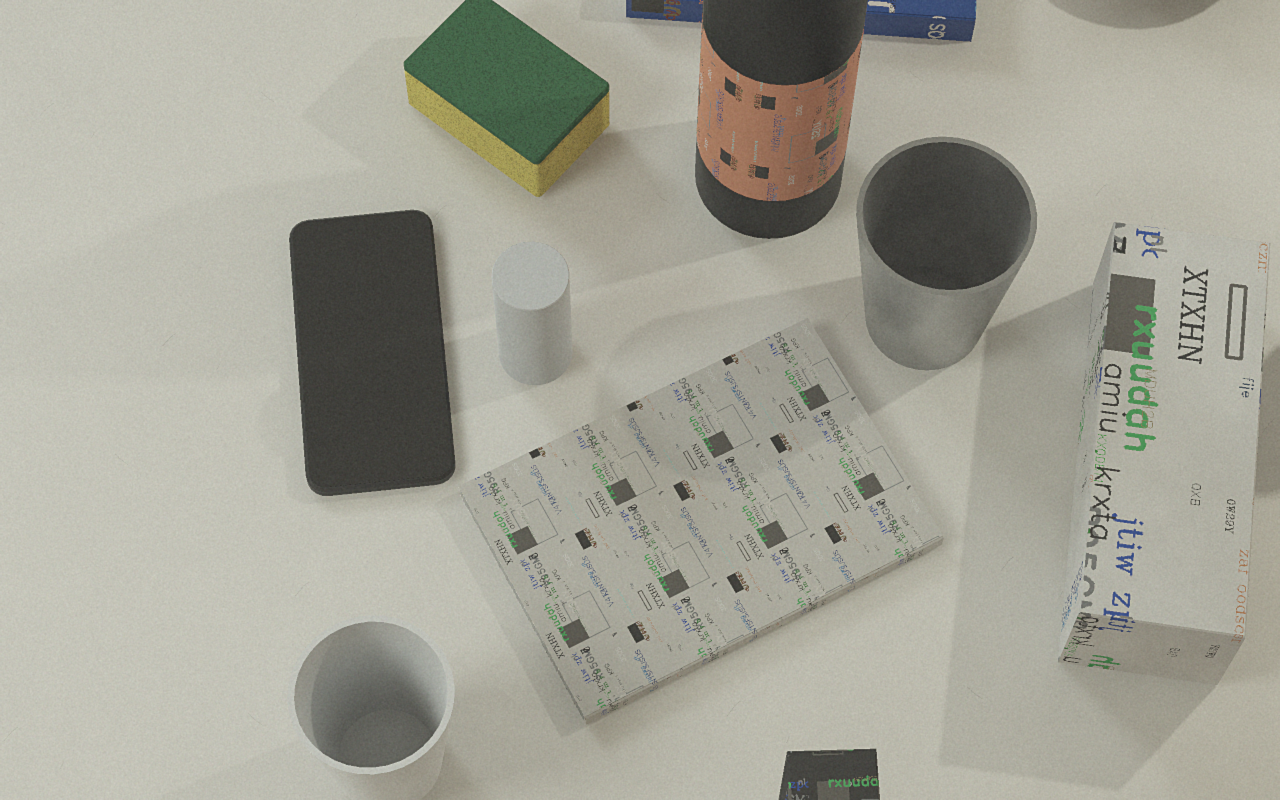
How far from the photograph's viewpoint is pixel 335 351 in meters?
1.377

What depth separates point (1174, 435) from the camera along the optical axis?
1.295 m

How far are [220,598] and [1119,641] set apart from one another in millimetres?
427

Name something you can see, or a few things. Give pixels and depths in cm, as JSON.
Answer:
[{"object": "book", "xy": [698, 519], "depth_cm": 133.8}, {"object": "cup", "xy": [939, 242], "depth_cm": 138.4}]

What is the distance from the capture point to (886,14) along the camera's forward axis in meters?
1.447

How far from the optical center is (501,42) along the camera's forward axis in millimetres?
1415

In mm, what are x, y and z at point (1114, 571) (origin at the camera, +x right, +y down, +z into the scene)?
(217, 79, 1266)

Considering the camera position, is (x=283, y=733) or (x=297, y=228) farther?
(x=297, y=228)

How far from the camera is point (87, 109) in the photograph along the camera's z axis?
1.444 meters

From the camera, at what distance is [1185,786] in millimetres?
1293

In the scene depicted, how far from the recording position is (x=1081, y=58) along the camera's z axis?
4.790 ft

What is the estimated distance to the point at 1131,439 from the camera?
4.244ft

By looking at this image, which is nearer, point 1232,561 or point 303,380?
point 1232,561

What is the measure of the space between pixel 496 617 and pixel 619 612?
6.0 centimetres

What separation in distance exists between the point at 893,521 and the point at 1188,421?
149 mm

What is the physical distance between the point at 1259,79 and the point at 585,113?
359mm

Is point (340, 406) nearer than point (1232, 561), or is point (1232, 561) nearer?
point (1232, 561)

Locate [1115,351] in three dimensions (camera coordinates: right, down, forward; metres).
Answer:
(0.226, -0.023, 1.313)
